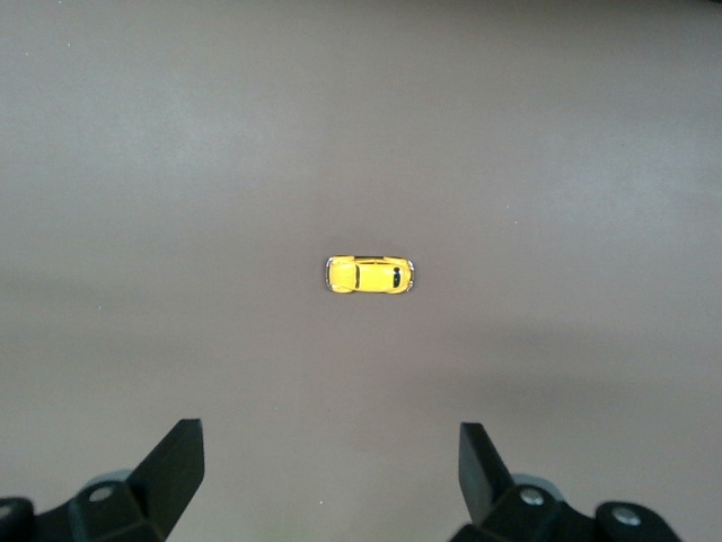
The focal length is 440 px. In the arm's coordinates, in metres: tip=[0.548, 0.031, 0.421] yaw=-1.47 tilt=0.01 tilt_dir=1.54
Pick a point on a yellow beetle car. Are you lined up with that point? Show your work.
Yellow beetle car: pixel (350, 273)
Where the gripper would land: (355, 284)
Gap right in the picture ≈ -0.007 m
Gap up in the picture ≈ 0.014 m
Picture right, in the arm's axes = (cos(yaw), sin(yaw)) = (cos(-1.47), sin(-1.47)) = (0.101, -0.995)
Picture up, in the arm's axes = (-sin(yaw), cos(yaw)) = (0.995, 0.101)
Move = gap right × picture right + gap up × picture up = -0.007 × (0.101, -0.995) + 0.014 × (0.995, 0.101) = (0.013, 0.008) m
Target = tip + move = (0.548, 0.031) + (0.013, 0.008) = (0.561, 0.039) m
Distance to move = √(0.013² + 0.008²) = 0.015 m
Lined up (within 0.02 m)? 0.015 < 0.02, so yes
